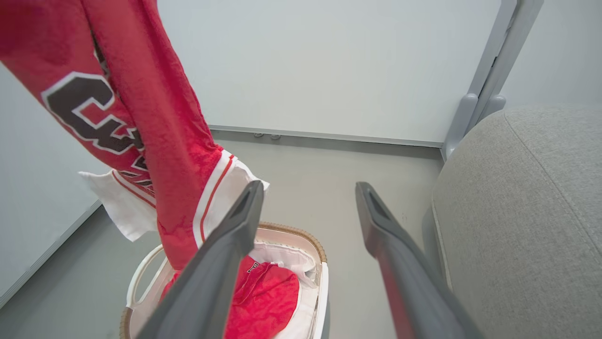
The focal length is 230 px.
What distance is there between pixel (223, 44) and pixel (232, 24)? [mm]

64

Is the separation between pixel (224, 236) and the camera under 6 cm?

No

